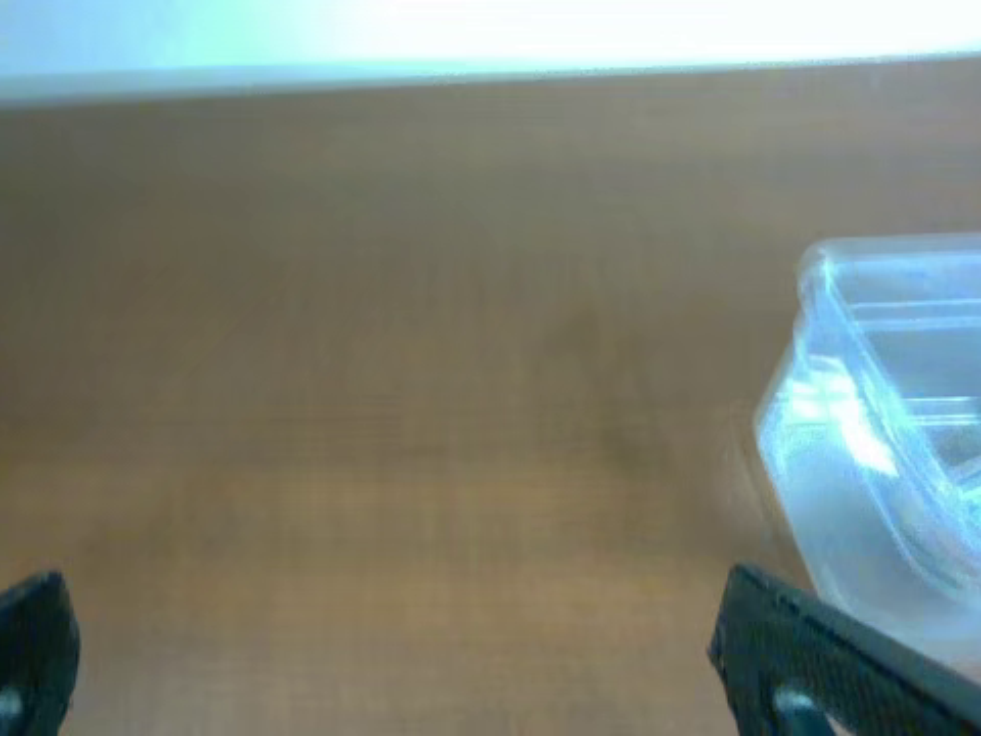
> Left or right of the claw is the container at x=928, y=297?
Right
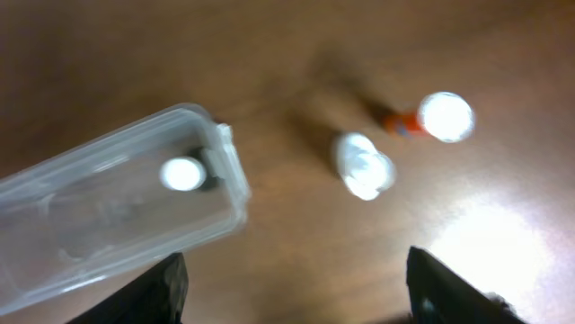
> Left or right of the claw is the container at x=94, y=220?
Left
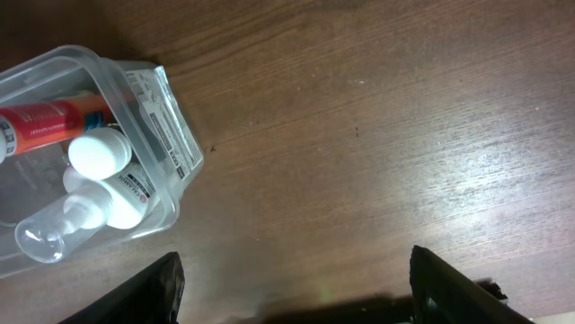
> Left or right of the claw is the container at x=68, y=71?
Left
